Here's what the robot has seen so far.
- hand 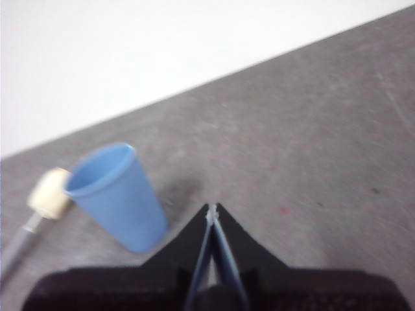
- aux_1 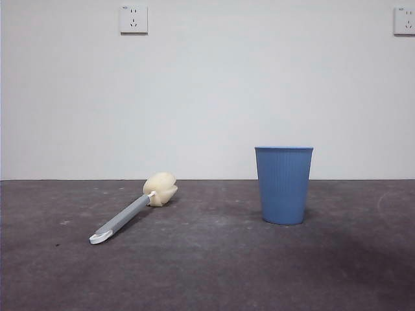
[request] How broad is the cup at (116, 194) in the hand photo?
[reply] 7 cm
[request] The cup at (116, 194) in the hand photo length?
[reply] 13 cm
